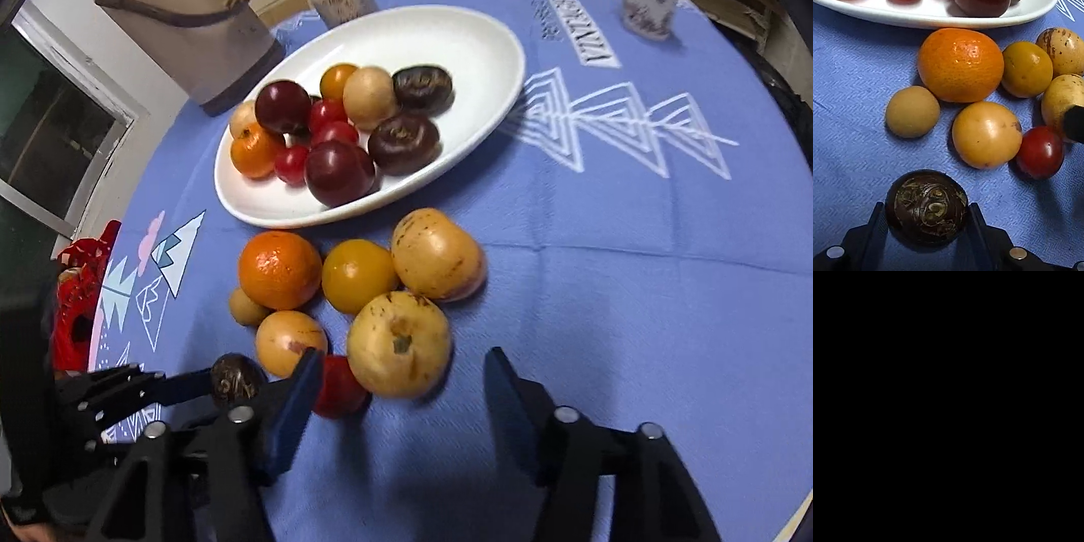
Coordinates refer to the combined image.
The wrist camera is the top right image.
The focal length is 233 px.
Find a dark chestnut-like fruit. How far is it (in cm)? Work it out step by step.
Pixel: (927, 208)
Opposite edges: (886, 200), (965, 215)
Apparent size = sqrt((965 - 886)^2 + (215 - 200)^2) = 80 px
Actual size ≈ 4.0 cm
Distance from the camera = focal length * actual size / apparent size = 233 * 4.0 / 80 = 11.7 cm
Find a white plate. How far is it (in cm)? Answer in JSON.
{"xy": [1040, 3], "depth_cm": 14.5}
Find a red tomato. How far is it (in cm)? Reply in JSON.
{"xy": [1040, 152], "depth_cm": 12.2}
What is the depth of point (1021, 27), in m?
0.17
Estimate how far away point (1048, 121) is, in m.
0.14
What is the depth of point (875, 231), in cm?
9.7
